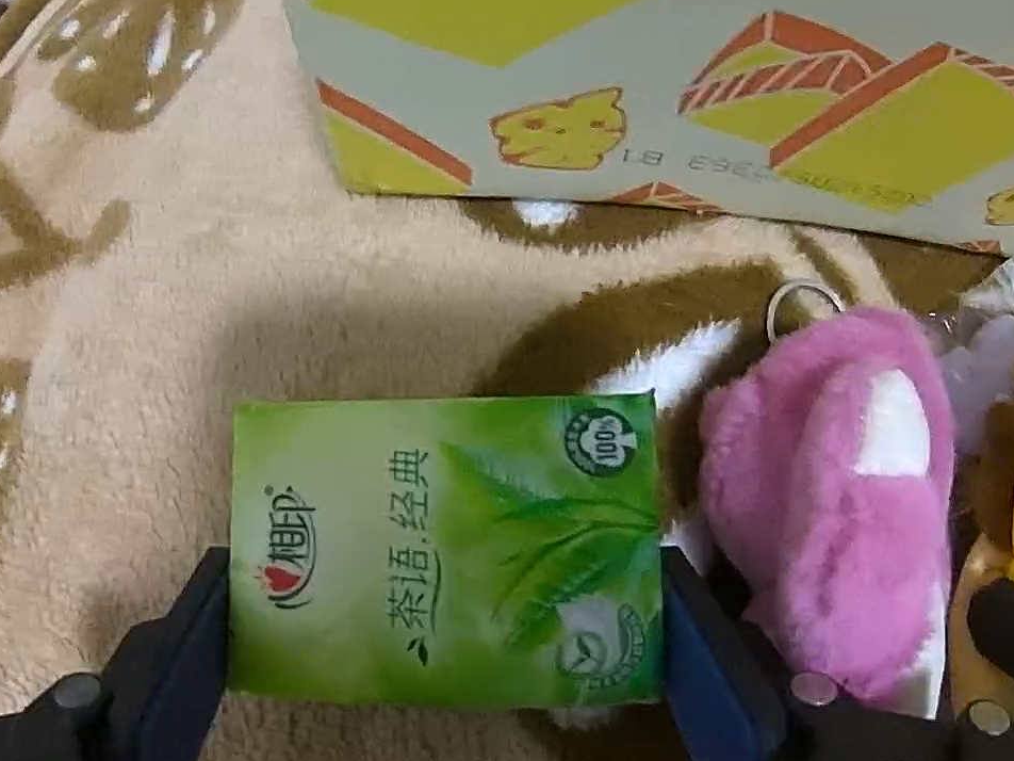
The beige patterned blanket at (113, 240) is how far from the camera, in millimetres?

I'd say 168 millimetres.

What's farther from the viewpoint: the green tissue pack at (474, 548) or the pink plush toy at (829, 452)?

the green tissue pack

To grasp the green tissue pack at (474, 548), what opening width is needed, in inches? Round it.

Something like 2 inches.

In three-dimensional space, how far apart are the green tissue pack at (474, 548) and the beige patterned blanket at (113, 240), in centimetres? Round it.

About 14 centimetres, straight-line.

